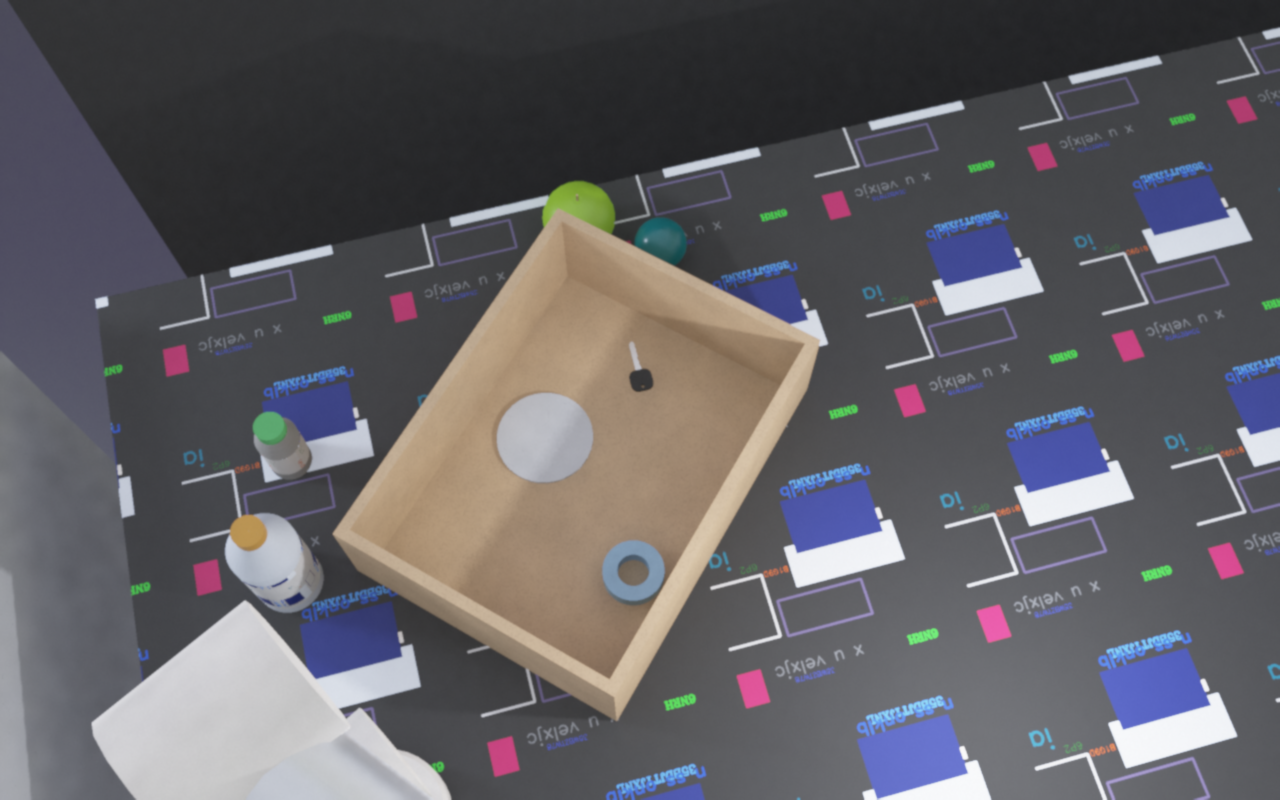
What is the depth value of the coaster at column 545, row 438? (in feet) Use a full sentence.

The image puts the coaster at column 545, row 438 at a depth of 4.6 ft.

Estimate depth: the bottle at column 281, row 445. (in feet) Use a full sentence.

Seen from the camera, the bottle at column 281, row 445 lies at a depth of 4.4 ft.

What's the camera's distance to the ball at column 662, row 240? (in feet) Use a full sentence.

The estimated depth of the ball at column 662, row 240 from the camera is 4.7 ft.

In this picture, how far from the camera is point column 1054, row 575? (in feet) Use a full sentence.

From the viewpoint of this photo, point column 1054, row 575 is 4.4 ft away.

